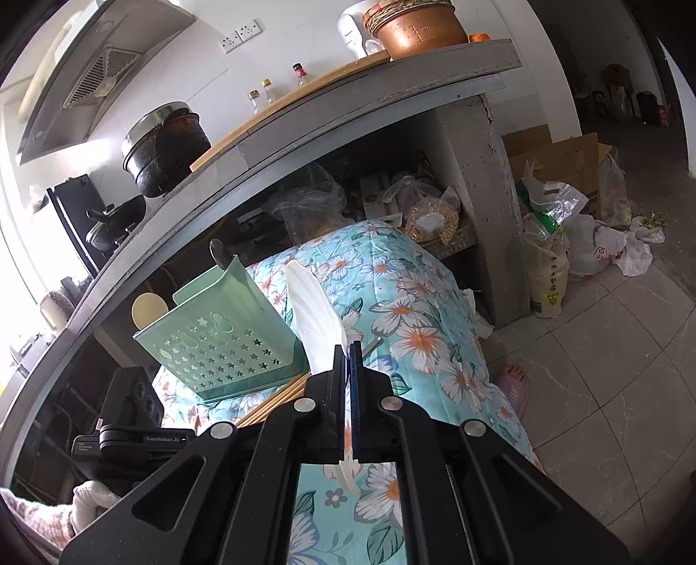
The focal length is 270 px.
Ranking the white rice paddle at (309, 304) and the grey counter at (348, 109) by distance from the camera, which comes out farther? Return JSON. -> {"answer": "grey counter"}
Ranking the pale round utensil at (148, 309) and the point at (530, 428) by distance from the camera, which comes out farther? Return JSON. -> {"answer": "point at (530, 428)"}
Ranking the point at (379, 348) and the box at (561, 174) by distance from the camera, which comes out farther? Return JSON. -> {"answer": "box at (561, 174)"}
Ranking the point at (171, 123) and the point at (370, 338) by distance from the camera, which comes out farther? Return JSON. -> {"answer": "point at (171, 123)"}
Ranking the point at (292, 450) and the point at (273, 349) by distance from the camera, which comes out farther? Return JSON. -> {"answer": "point at (273, 349)"}
